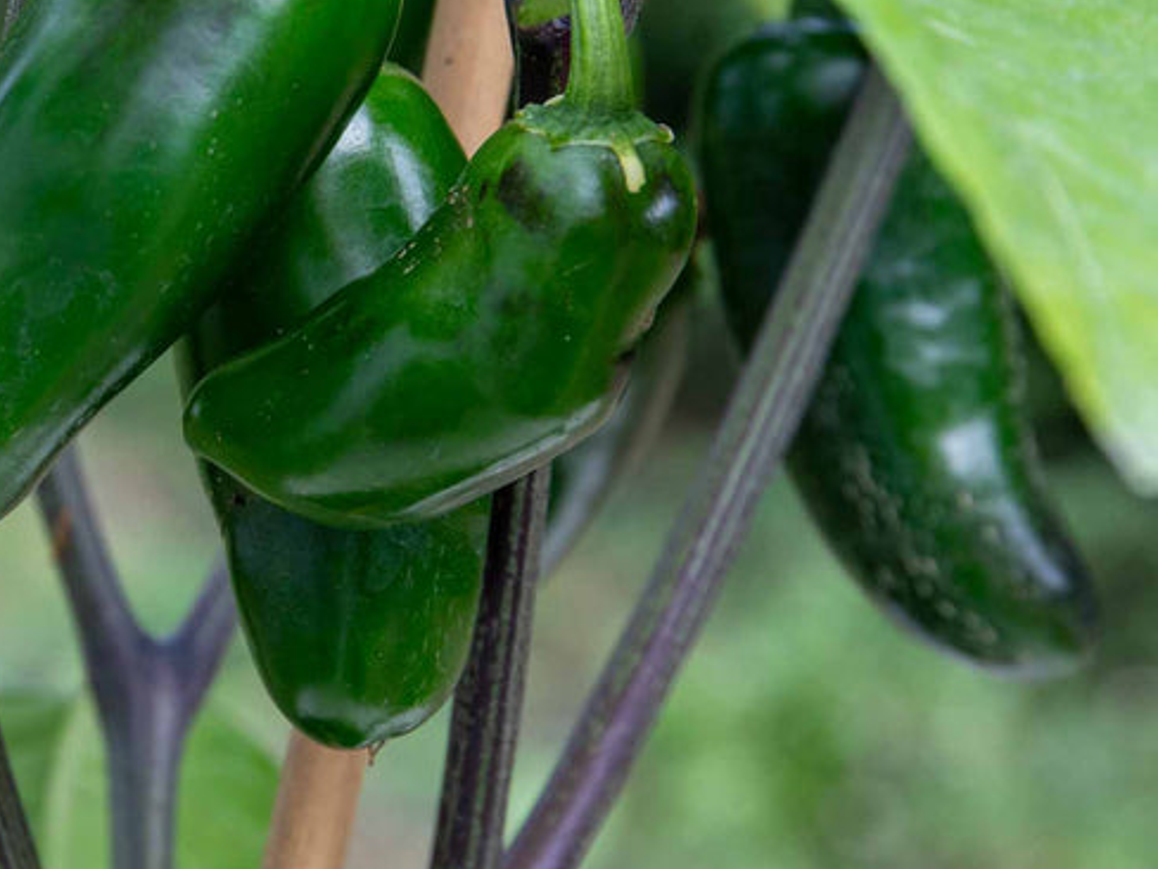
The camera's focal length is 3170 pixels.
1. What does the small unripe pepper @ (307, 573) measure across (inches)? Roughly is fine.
The real width of the small unripe pepper @ (307, 573) is roughly 1 in.
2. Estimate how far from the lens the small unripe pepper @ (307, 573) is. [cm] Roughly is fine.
Looking through the camera, the small unripe pepper @ (307, 573) is about 31 cm away.
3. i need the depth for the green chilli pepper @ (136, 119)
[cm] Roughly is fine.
The distance from the camera to the green chilli pepper @ (136, 119) is 28 cm.
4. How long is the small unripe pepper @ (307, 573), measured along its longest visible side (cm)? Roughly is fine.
In real life, the small unripe pepper @ (307, 573) is about 6 cm long.
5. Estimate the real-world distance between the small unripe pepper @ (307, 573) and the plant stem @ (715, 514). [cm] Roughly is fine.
A straight line from the small unripe pepper @ (307, 573) to the plant stem @ (715, 514) would be 6 cm long.
